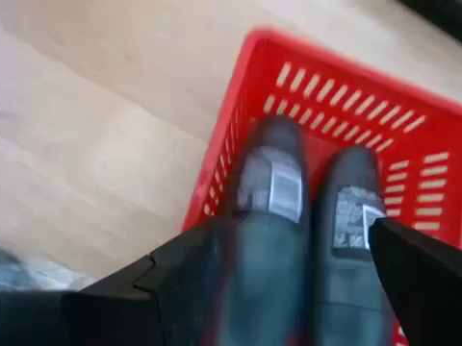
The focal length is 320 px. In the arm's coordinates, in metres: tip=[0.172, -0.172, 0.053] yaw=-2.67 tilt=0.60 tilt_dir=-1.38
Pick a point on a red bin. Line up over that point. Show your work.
Red bin: at (436, 144)
Where the gripper would land: (285, 231)
Gap right in the image ≈ 0.076 m
Gap up in the image ≈ 0.042 m
Image right, in the arm's axes = (cos(yaw), sin(yaw)) = (cos(-2.67), sin(-2.67)) = (-0.891, -0.454)
Image up, in the arm's axes = (-sin(yaw), cos(yaw)) = (0.454, -0.891)
Move = gap right * image right + gap up * image up = 0.076 * (-0.891, -0.454) + 0.042 * (0.454, -0.891) = (-0.049, -0.072) m
Goal = tip + move = (0.172, -0.172) + (-0.049, -0.072) = (0.123, -0.244) m
Length of the move = sqrt((-0.049)^2 + (-0.072)^2) = 0.087 m
Already lined up (within 0.02 m)? 0.087 >= 0.02, so no
